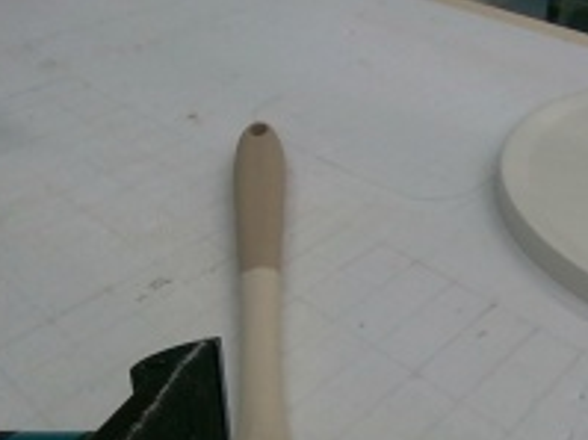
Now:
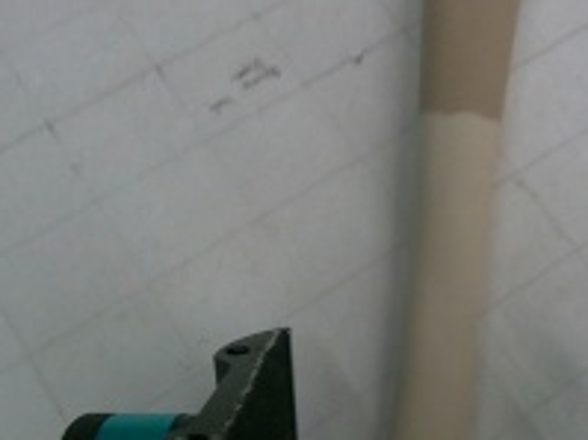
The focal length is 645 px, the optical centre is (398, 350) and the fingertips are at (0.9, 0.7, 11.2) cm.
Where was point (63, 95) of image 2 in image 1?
[57, 307]
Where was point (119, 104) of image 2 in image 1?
[88, 307]
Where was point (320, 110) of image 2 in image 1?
[193, 291]
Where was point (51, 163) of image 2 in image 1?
[52, 336]
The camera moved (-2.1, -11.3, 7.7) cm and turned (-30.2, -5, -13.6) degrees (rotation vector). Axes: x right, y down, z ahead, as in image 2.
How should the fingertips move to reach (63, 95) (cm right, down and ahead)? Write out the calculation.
Match in image 1: (57, 307)
Lens distortion: small
Corrected for the turn = (57, 307) rotated by (30.2, 5, 13.6) degrees = (125, -168)
Shift in y = -168 − 95 = -263 px
Pixels from centre = -168 − 350 = -518 px
Depth = (focal length × move down − pixels from centre × move ahead) / shift = (645 × (-11.3) − (-518) × 7.7) / (-263) = (-7288.5 − (-3988.6)) / (-263) = -3299.9 / (-263) = 12.5 cm
Right of the camera = (x − centre x) × depth / focal length = (63 − 398) × 12.5 / 645 = -6.5 cm
Down from the camera = (y − centre y) × depth / focal length = (95 − 350) × 12.5 / 645 = -4.9 cm
Offset = (right, down, depth) − fingertips = (-6.5, -4.9, 12.5) − (0.9, 0.7, 11.2) = (-7.4, -5.6, 1.3) cm
Between the fingers? no
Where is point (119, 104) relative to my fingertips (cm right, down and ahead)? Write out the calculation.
Match in image 1: (88, 307)
Lens distortion: small
Corrected for the turn = (88, 307) rotated by (30.2, 5, 13.6) degrees = (160, -159)
Shift in y = -159 − 104 = -263 px
Pixels from centre = -159 − 350 = -509 px
Depth = (focal length × move down − pixels from centre × move ahead) / shift = (645 × (-11.3) − (-509) × 7.7) / (-263) = (-7288.5 − (-3919.3)) / (-263) = -3369.2 / (-263) = 12.8 cm
Right of the camera = (x − centre x) × depth / focal length = (119 − 398) × 12.8 / 645 = -5.5 cm
Down from the camera = (y − centre y) × depth / focal length = (104 − 350) × 12.8 / 645 = -4.9 cm
Offset = (right, down, depth) − fingertips = (-5.5, -4.9, 12.8) − (0.9, 0.7, 11.2) = (-6.4, -5.6, 1.6) cm
Between the fingers? no
